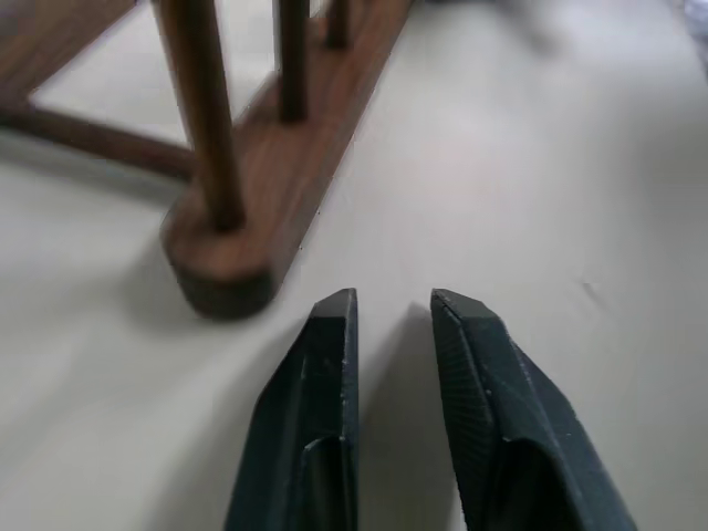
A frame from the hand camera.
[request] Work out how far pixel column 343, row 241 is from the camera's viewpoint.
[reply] 0.118 m.
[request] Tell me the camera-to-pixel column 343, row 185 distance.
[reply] 0.130 m.
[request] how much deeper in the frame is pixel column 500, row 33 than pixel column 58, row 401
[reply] 0.103 m.
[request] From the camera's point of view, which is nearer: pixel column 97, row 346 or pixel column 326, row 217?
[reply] Pixel column 97, row 346.
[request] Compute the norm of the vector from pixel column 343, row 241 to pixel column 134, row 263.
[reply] 0.052 m.
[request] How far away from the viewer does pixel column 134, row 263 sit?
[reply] 0.105 m.
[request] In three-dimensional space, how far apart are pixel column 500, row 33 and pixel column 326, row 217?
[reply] 0.133 m.
